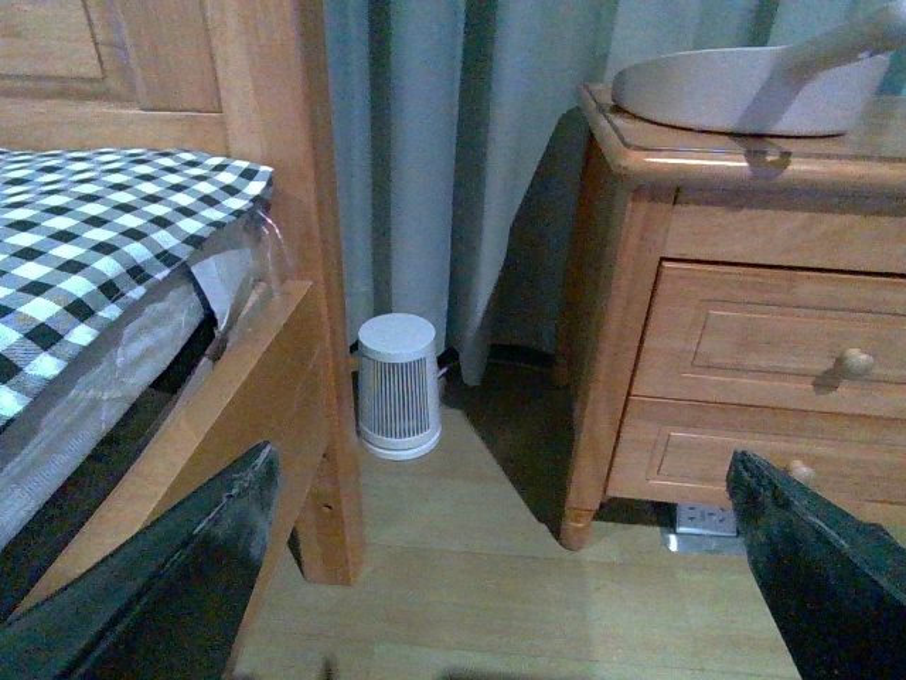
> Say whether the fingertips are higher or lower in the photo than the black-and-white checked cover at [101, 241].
lower
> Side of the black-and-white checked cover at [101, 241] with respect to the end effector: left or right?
left
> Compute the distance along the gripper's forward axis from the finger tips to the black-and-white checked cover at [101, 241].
approximately 17.5 cm
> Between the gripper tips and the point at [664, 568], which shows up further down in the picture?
the point at [664, 568]
